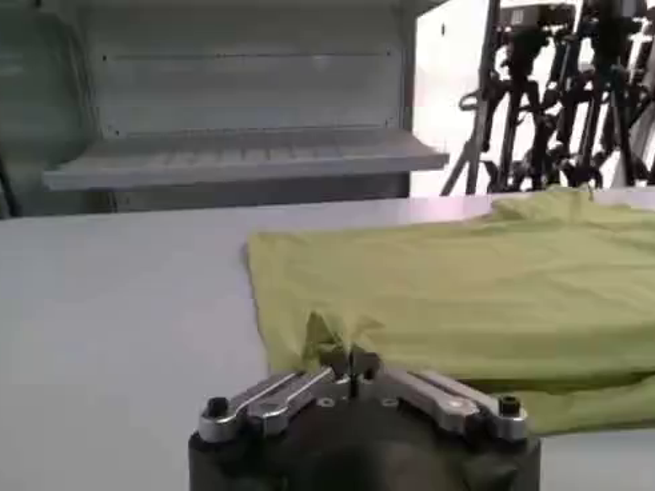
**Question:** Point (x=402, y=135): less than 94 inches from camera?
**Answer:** yes

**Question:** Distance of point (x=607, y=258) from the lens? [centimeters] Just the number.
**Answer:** 40.1

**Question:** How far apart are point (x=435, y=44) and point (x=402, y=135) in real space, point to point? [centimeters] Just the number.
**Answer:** 33.4

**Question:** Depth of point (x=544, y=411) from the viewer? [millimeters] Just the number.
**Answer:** 229

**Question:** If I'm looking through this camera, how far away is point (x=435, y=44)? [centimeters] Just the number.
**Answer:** 133.2

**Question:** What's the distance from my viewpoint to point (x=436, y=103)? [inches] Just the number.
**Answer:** 55.1

